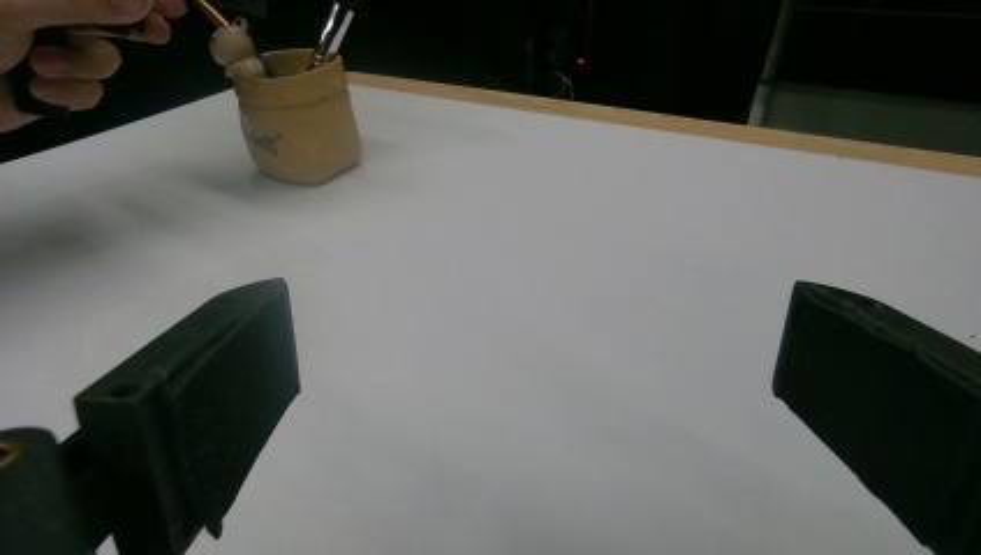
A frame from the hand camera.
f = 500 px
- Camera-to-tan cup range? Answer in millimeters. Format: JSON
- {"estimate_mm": 325}
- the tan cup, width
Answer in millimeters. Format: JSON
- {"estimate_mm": 75}
